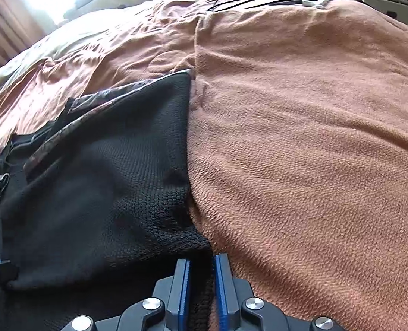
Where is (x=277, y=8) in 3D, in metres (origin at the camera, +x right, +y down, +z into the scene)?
(0.103, -0.235, 0.273)

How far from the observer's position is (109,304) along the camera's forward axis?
0.383 ft

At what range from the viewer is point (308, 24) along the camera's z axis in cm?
24.5

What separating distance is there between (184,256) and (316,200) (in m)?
0.084

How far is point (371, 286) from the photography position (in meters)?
0.089

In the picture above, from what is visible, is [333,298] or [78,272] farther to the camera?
[78,272]

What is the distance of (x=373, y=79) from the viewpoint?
0.188m

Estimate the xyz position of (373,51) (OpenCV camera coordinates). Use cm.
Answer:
(20.4, -15.1, 20.6)

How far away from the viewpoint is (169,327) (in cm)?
6.3

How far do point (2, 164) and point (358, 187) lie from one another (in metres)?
0.505

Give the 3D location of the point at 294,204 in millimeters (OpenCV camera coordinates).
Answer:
(53, 22, 130)

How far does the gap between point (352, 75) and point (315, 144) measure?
0.122 metres

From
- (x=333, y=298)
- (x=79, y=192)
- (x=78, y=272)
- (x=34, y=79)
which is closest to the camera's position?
(x=333, y=298)

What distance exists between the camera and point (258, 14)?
27.5 cm

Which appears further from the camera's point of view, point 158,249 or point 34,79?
point 34,79

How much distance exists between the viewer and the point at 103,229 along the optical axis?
142 millimetres

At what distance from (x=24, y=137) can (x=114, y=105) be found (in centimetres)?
25.6

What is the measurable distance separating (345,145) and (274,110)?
6.2 cm

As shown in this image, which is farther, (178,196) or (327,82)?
(327,82)

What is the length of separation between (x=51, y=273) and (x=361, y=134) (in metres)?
0.253

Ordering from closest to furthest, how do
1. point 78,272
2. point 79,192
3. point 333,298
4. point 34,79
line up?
point 333,298, point 78,272, point 79,192, point 34,79

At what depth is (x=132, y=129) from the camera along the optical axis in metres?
0.200

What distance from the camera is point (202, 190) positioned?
0.147 m
